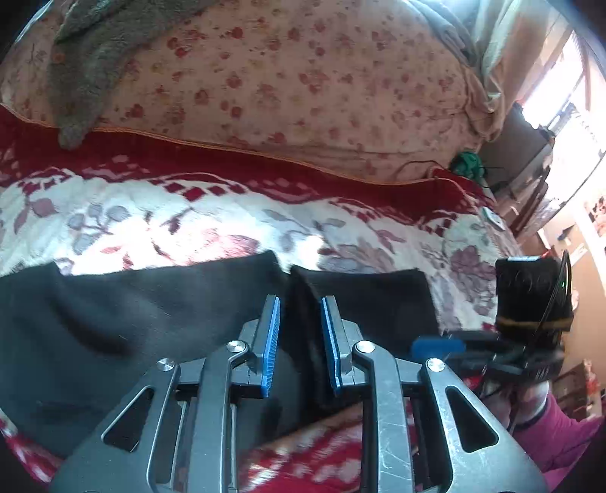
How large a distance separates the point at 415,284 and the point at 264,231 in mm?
193

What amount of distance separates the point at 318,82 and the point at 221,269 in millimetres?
410

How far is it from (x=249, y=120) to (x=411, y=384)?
0.416 meters

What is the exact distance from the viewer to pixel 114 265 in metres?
0.160

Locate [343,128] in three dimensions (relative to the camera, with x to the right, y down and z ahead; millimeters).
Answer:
(90, -248, 433)

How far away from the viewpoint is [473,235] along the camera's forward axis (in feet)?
1.537

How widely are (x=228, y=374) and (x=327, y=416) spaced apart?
16.0 centimetres

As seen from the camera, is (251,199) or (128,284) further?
(251,199)

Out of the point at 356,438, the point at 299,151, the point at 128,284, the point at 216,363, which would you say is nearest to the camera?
the point at 216,363

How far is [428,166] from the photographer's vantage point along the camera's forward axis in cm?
57.6

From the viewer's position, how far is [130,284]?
143mm

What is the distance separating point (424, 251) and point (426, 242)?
0.186ft

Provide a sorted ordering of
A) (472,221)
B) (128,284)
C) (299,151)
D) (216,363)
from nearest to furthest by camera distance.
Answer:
(216,363), (128,284), (299,151), (472,221)

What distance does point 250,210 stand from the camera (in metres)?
0.288

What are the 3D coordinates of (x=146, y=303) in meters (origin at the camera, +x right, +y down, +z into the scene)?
(-0.114, 0.041, 0.142)

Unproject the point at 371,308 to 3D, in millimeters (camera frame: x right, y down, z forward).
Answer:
(66, 56, 204)

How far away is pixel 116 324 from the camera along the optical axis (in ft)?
0.396

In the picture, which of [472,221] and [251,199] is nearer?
[251,199]

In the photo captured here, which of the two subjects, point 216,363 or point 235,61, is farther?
point 235,61

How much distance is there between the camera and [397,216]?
48.9cm

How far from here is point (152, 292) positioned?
0.149 metres

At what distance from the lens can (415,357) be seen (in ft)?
0.499

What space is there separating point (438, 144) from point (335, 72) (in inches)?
15.52
